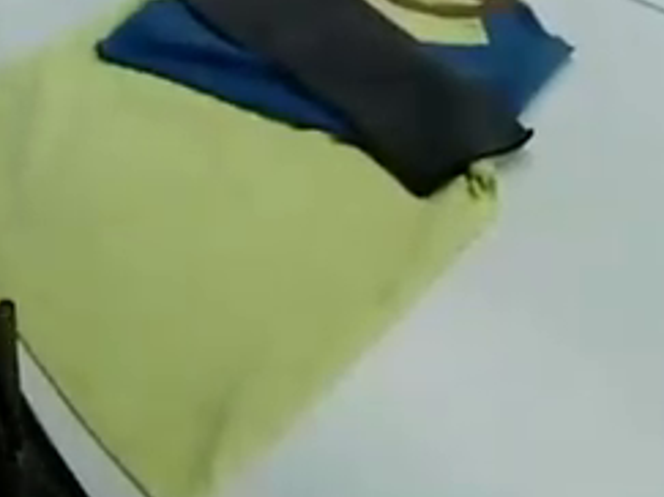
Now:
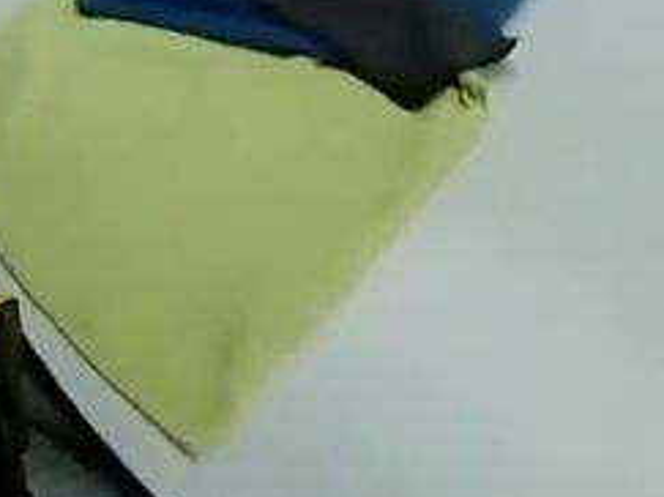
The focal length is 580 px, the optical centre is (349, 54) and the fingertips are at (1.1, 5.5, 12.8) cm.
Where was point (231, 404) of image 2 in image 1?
[214, 477]
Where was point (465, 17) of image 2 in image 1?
[484, 101]
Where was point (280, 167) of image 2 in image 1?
[284, 246]
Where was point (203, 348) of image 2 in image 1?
[194, 418]
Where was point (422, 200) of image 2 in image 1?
[422, 290]
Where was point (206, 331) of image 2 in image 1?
[199, 402]
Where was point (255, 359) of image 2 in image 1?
[244, 433]
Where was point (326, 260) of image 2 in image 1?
[322, 345]
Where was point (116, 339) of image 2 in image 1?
[112, 405]
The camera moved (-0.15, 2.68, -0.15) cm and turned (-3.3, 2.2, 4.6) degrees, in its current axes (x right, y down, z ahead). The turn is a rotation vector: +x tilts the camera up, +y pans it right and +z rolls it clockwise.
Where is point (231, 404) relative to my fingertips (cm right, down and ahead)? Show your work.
Match in image 1: (214, 477)
Lens distortion: too large to triangulate
Depth ≈ 18.9 cm
Right of the camera ≈ -4.5 cm
Down from the camera ≈ 13.4 cm
Offset = (right, down, depth) − fingertips = (-4.5, 13.4, 18.9) − (1.1, 5.5, 12.8) = (-5.6, 7.9, 6.1) cm
Between the fingers? no
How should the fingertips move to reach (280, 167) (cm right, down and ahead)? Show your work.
Match in image 1: (284, 246)
Lens distortion: too large to triangulate
Depth ≈ 29.1 cm
Right of the camera = (x − centre x) × depth / focal length = (280 − 349) × 29.1 / 580 = -3.5 cm
Down from the camera = (y − centre y) × depth / focal length = (167 − 54) × 29.1 / 580 = 5.7 cm
Offset = (right, down, depth) − fingertips = (-3.5, 5.7, 29.1) − (1.1, 5.5, 12.8) = (-4.6, 0.2, 16.3) cm
Between the fingers? no
